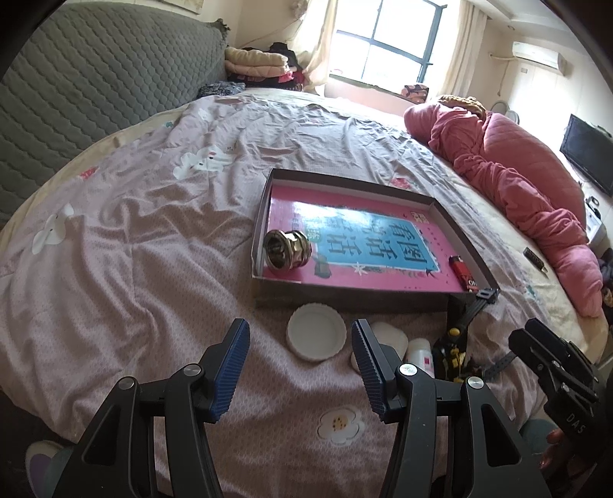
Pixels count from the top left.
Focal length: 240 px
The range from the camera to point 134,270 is 20.2 centimetres.
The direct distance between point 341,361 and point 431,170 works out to 65.8 centimetres.
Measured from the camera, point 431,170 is 60.1 centimetres away.
